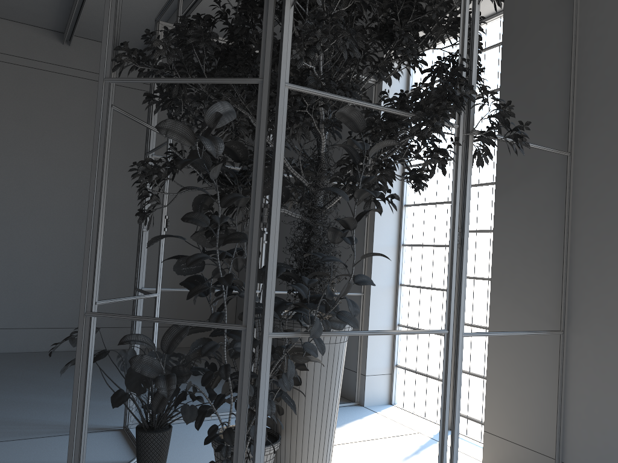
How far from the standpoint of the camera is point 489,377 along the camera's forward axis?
3864 mm

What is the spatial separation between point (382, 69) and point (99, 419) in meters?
3.64

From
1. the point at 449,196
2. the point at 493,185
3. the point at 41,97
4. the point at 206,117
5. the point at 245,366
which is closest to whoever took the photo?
the point at 206,117

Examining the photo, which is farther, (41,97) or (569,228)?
(41,97)

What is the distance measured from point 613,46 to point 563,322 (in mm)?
1724

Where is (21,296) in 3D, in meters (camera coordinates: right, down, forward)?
(-3.77, 0.85, 7.02)

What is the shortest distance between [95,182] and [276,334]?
110cm

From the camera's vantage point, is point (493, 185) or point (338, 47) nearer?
point (338, 47)

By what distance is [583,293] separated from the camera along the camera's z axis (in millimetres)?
3290

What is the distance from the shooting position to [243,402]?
2.30 meters

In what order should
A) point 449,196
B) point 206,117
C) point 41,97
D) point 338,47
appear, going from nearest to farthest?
point 206,117, point 338,47, point 449,196, point 41,97

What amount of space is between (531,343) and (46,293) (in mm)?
6166

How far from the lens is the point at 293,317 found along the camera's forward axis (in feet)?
11.1

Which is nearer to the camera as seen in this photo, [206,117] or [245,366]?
[206,117]

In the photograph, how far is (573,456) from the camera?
10.7 ft

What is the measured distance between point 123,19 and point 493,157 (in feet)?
16.1

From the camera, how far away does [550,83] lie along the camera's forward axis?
11.8 ft

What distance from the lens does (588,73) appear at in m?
3.38

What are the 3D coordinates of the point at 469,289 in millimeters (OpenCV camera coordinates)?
(1447, 526, 4835)

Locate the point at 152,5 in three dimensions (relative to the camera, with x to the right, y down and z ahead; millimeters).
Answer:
(-1838, -2662, 6304)

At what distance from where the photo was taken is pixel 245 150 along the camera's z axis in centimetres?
335

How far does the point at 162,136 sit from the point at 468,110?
590 centimetres

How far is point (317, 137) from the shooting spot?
333 cm
